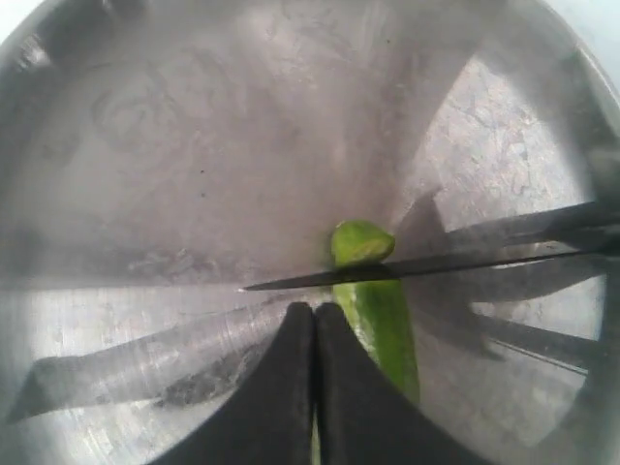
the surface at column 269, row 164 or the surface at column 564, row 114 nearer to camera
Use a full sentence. Measured from the camera, the closer of the surface at column 269, row 164 and the surface at column 564, row 114 is the surface at column 269, row 164.
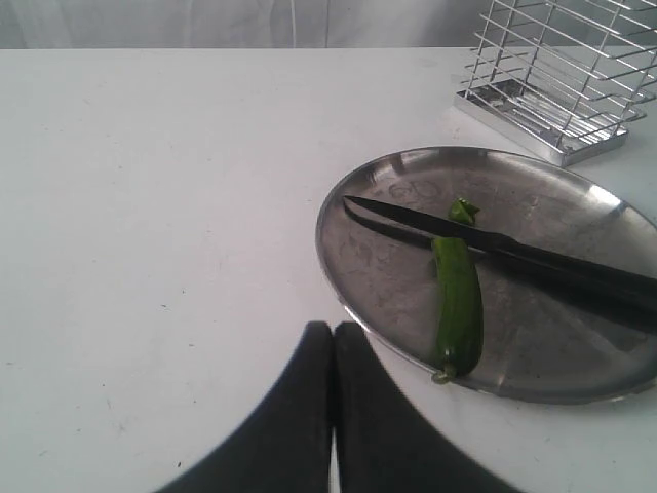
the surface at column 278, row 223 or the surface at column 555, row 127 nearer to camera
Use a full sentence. Measured from the camera, the closer of the surface at column 278, row 223 and the surface at column 555, row 127 is the surface at column 278, row 223.
